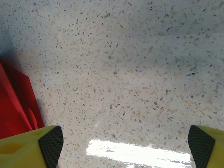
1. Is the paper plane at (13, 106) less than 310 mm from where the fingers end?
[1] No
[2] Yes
[2] Yes
